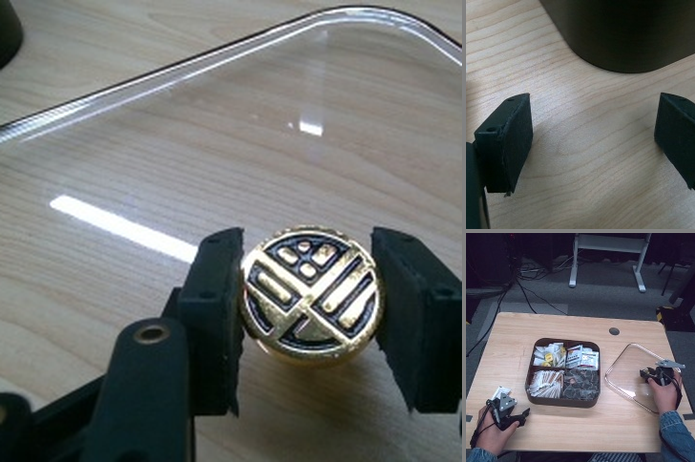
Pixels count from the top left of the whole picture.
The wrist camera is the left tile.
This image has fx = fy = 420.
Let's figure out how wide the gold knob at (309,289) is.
28mm.

